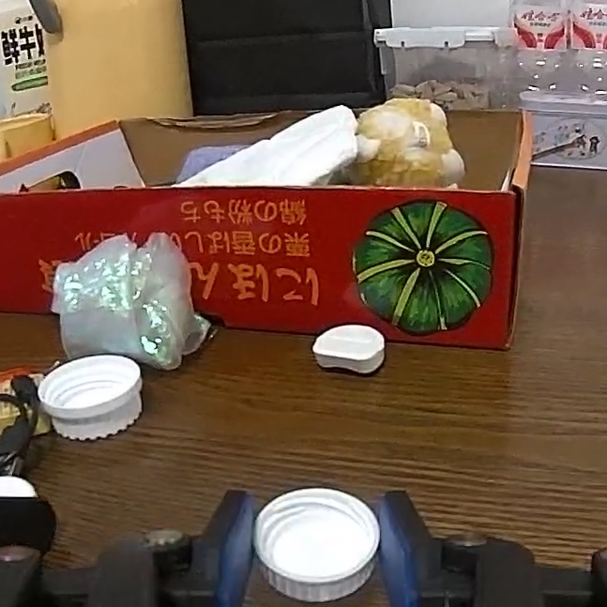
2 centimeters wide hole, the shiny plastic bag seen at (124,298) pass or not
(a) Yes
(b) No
b
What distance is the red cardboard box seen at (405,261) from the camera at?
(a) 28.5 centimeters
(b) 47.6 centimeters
a
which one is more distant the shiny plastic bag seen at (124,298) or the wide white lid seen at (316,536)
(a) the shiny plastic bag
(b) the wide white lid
a
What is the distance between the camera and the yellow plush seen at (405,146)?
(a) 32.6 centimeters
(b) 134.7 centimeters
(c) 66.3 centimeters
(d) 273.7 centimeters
a
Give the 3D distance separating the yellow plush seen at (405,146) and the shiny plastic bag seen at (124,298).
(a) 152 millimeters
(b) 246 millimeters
a
